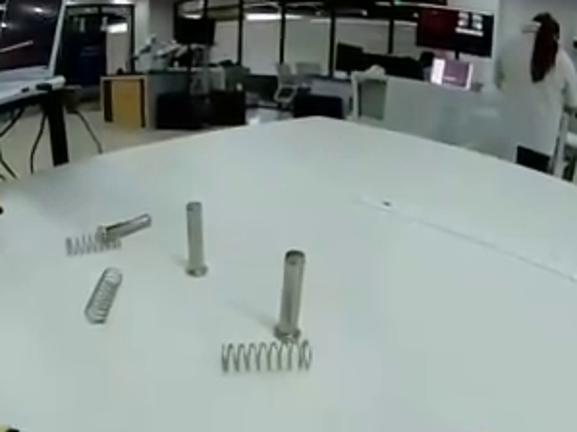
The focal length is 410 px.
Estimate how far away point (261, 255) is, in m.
0.358
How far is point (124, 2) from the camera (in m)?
5.567
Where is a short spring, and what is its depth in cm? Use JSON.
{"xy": [247, 355], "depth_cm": 24.0}
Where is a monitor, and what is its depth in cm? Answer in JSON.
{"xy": [29, 37], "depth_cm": 55.4}
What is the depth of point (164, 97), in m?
4.836
